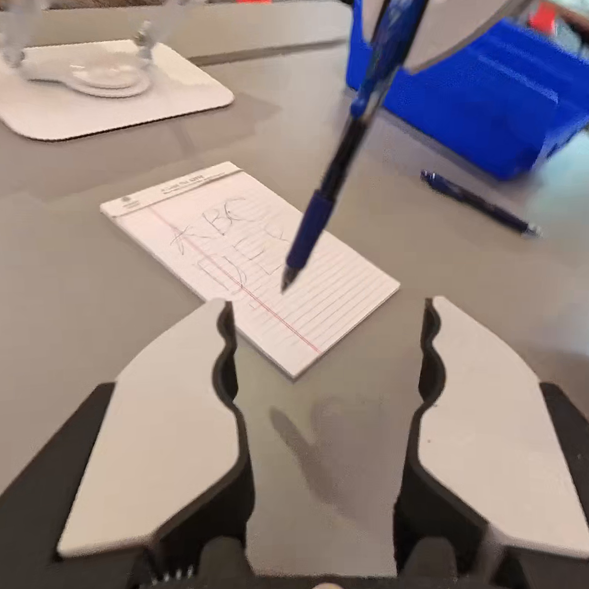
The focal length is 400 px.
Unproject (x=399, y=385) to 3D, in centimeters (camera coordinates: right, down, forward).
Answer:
(7.3, 6.3, 26.3)

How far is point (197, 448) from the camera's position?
0.074 m

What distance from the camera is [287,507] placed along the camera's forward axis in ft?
0.663

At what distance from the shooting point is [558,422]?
7.3 centimetres

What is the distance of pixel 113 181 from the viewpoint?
0.362 meters

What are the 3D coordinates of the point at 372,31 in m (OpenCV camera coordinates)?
(0.027, -0.086, 0.140)

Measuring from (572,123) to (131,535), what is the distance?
0.640 m

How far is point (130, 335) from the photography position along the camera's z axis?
261mm

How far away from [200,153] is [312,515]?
0.339 m

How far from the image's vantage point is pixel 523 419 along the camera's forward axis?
0.075 meters

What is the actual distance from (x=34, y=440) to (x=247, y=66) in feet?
1.712

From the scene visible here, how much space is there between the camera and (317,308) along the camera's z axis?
29.7cm

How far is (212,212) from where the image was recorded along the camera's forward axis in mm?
351
